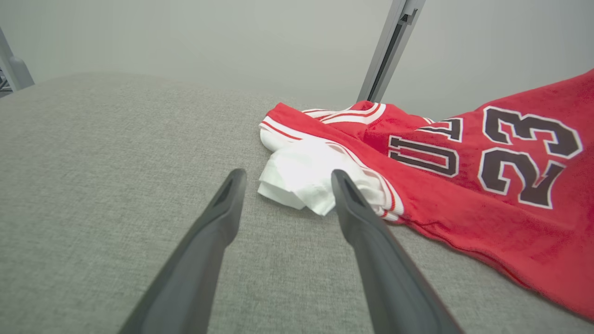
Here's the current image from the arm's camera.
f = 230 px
<question>How far from the camera would you say the surface at (240, 137) is?
A) 9.2 in B) 4.2 in C) 1.9 in</question>
<answer>A) 9.2 in</answer>
<question>how much further back is the surface at (425, 161) compared to the surface at (293, 182)
A) 4.9 in B) 2.2 in</question>
<answer>B) 2.2 in</answer>
<question>Tell me the distance between the surface at (240, 137) and the surface at (293, 182).
A) 6.6 in B) 4.1 in</question>
<answer>B) 4.1 in</answer>
<question>Could you estimate how far the surface at (147, 188) is from the camera?
A) 20.1 in B) 6.5 in C) 11.4 in</question>
<answer>B) 6.5 in</answer>
<question>i need the depth for the surface at (186, 144)
A) 8.4 in B) 3.9 in</question>
<answer>A) 8.4 in</answer>
